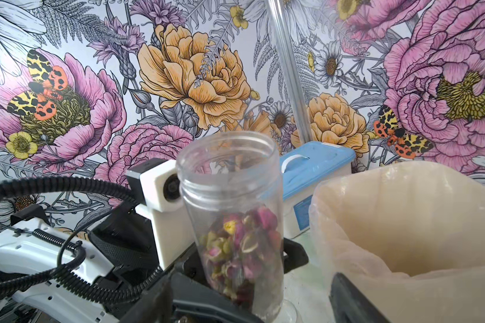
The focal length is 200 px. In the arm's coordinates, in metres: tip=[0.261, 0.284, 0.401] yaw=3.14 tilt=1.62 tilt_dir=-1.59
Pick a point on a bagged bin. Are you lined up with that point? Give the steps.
Bagged bin: pixel (432, 243)
Going straight down, the gripper lands at: (268, 318)
Offset right in the image ≈ 0.243 m
Offset up in the image ≈ 0.203 m
Image right, in the arm's axes = (cos(yaw), sin(yaw)) = (cos(3.14), sin(3.14)) = (-1.000, 0.002)
Image up, in the arm's axes = (-sin(yaw), cos(yaw)) = (-0.002, -1.000)
Move = offset right × image right + offset up × image up = 0.243 × (-1.000, 0.002) + 0.203 × (-0.002, -1.000) = (-0.243, -0.203) m
New position = tip + move = (0.261, 0.284) + (-0.243, -0.203) = (0.018, 0.081) m
Length of the move = √((-0.243)² + (-0.203)²) = 0.317 m
Lined up (within 0.02 m)? 0.317 ≥ 0.02, so no
